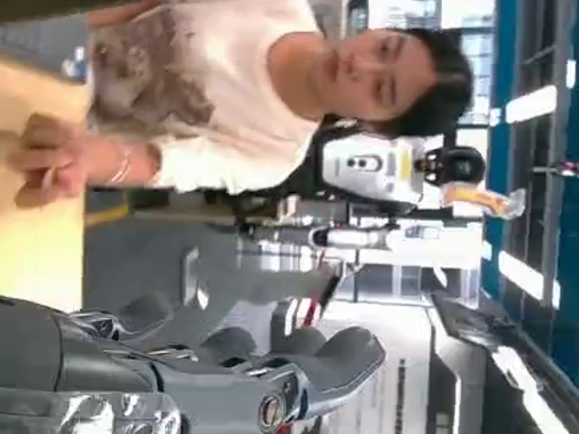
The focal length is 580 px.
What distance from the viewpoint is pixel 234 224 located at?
2461 mm

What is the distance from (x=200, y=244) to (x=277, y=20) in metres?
3.205

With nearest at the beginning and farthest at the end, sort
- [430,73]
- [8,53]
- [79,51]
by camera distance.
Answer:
[8,53] → [79,51] → [430,73]

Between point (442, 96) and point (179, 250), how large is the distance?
3.001 m

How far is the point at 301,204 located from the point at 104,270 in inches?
38.02

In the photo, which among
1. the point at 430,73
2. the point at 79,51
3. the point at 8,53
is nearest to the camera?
the point at 8,53

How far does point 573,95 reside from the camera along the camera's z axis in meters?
4.223

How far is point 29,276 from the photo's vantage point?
62.5 cm

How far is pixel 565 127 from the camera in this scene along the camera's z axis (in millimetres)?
4265

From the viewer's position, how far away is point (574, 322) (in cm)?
444.3

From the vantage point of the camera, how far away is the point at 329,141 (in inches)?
86.69

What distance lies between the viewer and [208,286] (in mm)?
4215

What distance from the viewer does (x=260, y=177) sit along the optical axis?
104.7cm

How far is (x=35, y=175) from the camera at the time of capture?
0.606 metres

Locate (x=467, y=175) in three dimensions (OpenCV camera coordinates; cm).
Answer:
(70.9, -17.1, 237.0)

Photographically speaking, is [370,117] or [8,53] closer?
[8,53]

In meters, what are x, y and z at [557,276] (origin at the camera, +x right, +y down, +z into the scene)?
(1.998, 0.441, 4.513)

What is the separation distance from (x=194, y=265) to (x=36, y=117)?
3.445m

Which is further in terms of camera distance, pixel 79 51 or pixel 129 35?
pixel 129 35

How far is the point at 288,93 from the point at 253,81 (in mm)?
64

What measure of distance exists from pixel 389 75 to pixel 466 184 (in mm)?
1405

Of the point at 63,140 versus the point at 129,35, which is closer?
the point at 63,140

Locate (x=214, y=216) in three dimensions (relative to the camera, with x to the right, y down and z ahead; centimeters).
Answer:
(-32.7, -0.4, 248.1)
